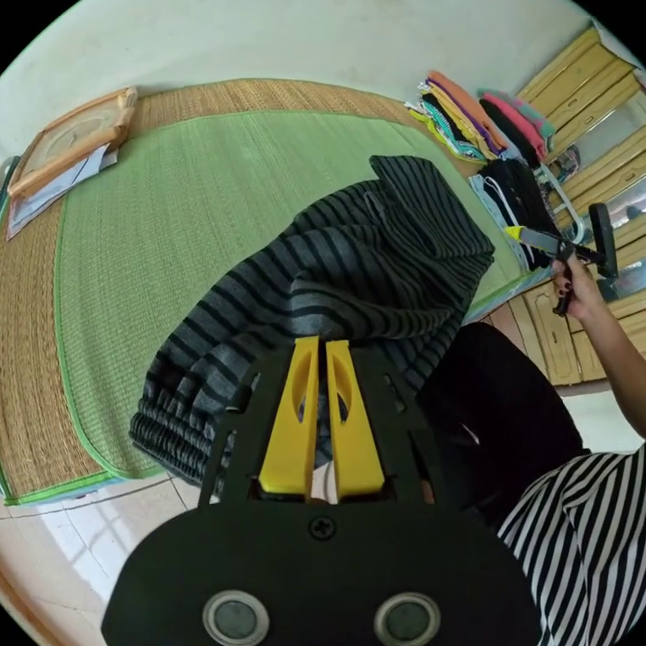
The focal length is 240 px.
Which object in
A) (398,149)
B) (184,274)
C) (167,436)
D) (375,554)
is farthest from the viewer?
(398,149)

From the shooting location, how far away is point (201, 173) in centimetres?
41.0

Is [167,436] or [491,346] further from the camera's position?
[491,346]

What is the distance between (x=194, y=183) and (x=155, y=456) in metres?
0.482

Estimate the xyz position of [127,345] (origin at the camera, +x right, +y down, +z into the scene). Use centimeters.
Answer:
(-29.0, 2.6, 28.1)

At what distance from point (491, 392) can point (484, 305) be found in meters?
0.250

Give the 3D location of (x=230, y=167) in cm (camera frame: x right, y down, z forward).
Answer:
(-19.6, -33.9, 43.3)

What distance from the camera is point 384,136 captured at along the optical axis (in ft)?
2.129

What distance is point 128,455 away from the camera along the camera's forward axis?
230 millimetres

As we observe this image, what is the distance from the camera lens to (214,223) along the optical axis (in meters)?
0.385

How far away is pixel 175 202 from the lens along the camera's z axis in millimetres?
375

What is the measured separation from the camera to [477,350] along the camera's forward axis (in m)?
0.451

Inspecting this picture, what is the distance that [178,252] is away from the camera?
349 millimetres

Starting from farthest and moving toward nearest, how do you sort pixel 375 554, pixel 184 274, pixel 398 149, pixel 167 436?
pixel 398 149, pixel 184 274, pixel 167 436, pixel 375 554

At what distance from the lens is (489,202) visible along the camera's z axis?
699mm

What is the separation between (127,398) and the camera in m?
0.259

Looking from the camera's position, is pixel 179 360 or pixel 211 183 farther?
pixel 211 183

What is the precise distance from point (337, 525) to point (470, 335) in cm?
54.1

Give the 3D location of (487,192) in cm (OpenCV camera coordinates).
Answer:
(61.7, -51.3, 70.6)

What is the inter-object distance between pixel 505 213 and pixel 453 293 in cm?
59.7

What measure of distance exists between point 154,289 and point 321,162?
46.3 centimetres

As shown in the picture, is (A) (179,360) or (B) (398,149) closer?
(A) (179,360)

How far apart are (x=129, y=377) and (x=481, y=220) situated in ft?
3.311
